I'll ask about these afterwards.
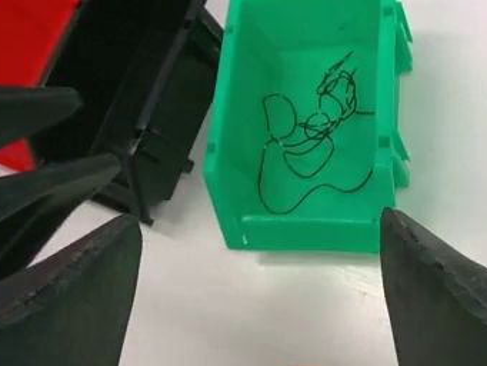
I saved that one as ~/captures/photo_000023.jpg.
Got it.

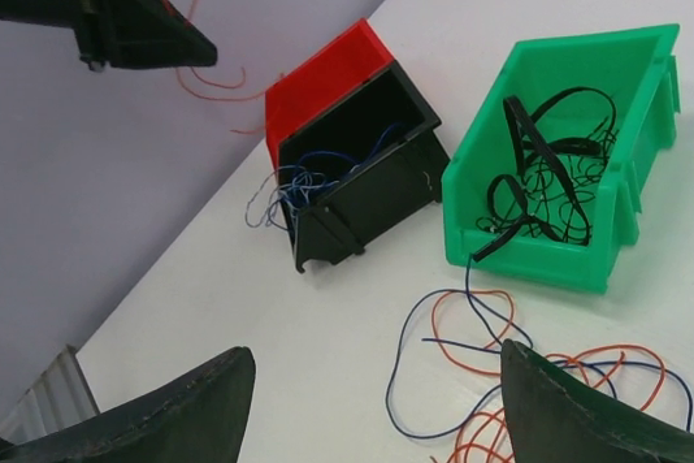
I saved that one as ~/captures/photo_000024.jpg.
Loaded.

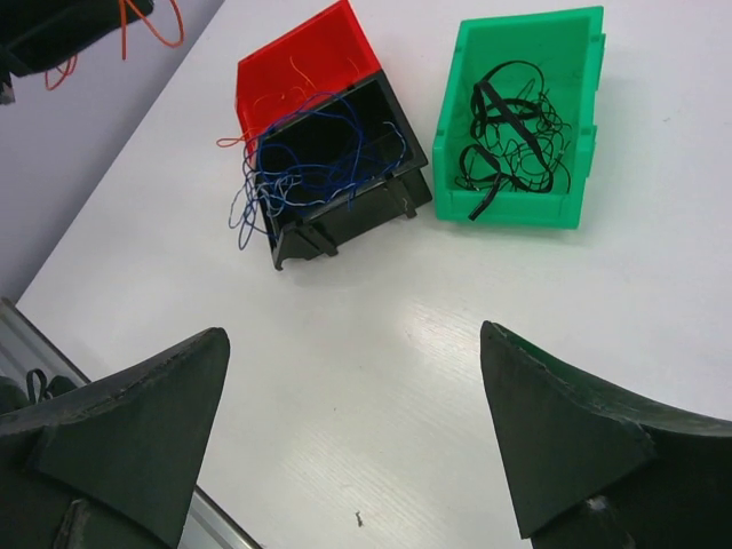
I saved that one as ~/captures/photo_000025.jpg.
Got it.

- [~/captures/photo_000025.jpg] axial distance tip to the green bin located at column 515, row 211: 206 millimeters
